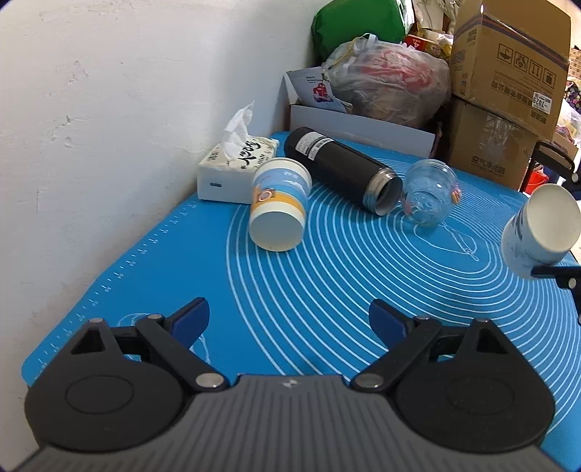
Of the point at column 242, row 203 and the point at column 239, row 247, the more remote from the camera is the point at column 242, row 203.
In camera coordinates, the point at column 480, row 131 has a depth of 20.9 in.
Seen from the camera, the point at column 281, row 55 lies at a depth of 20.7 in.
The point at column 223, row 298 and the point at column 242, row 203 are 5.9 in apart.
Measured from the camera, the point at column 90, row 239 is 8.6 in away.
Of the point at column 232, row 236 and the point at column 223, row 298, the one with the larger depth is the point at column 232, row 236.
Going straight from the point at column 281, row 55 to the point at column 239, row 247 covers 20.0 in.
